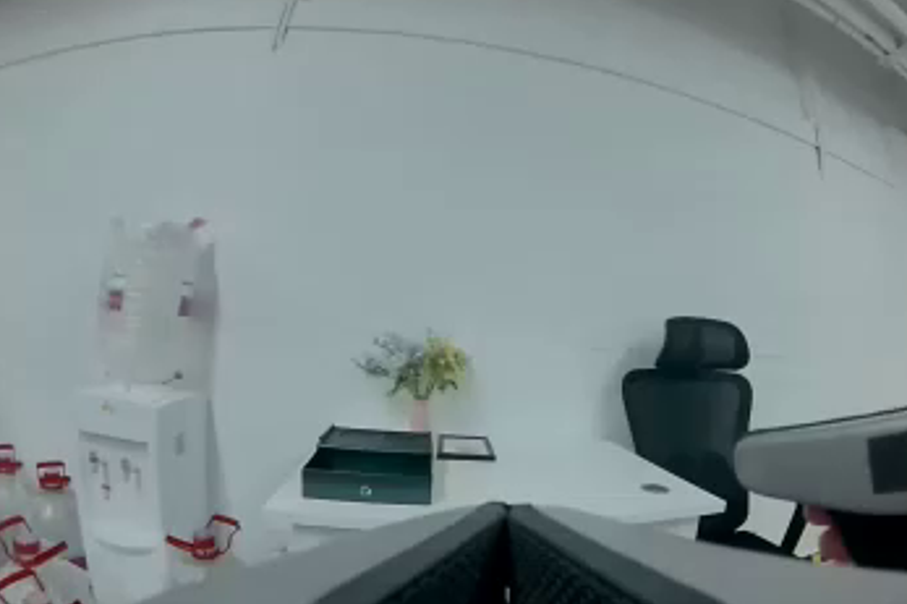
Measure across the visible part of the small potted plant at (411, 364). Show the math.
Real size ≈ 23.8 cm
Endpoints: (381, 334), (438, 391)
Size in pixels = √((438 - 381)² + (391 - 334)²) = 81 px
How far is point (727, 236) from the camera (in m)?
1.434
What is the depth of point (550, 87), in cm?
132.5
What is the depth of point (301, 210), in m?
1.158
